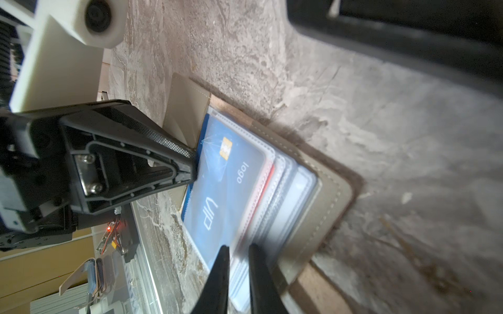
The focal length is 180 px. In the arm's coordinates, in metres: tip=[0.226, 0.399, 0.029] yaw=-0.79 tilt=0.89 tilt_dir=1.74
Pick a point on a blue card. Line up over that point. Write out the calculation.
Blue card: at (231, 187)
Spot straight below the gripper: (241, 252)
Error right in the image ≈ -0.007 m
Error up in the image ≈ 0.033 m
Image right, in the arm's axes = (cos(yaw), sin(yaw)) = (cos(-0.79), sin(-0.79)) = (0.704, -0.710)
Image up, in the arm's axes = (-sin(yaw), cos(yaw)) = (0.710, 0.704)
Move = error right * image right + error up * image up = -0.007 * (0.704, -0.710) + 0.033 * (0.710, 0.704) = (0.019, 0.028) m
Target = tip + move = (0.226, 0.399) + (0.019, 0.028) = (0.245, 0.427) m
Length of the move = sqrt(0.019^2 + 0.028^2) = 0.034 m
Lined up before moving (within 0.02 m)? 0.034 >= 0.02, so no
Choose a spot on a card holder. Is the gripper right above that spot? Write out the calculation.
Card holder: at (327, 209)
Spot straight below the gripper: (241, 252)
Error right in the image ≈ 0.042 m
Error up in the image ≈ 0.029 m
Image right, in the arm's axes = (cos(yaw), sin(yaw)) = (cos(-0.79), sin(-0.79)) = (0.704, -0.710)
Image up, in the arm's axes = (-sin(yaw), cos(yaw)) = (0.710, 0.704)
Move = error right * image right + error up * image up = 0.042 * (0.704, -0.710) + 0.029 * (0.710, 0.704) = (0.050, -0.009) m
Target = tip + move = (0.226, 0.399) + (0.050, -0.009) = (0.276, 0.390) m
Length of the move = sqrt(0.050^2 + (-0.009)^2) = 0.051 m
Lined up (within 0.02 m)? 0.051 >= 0.02, so no
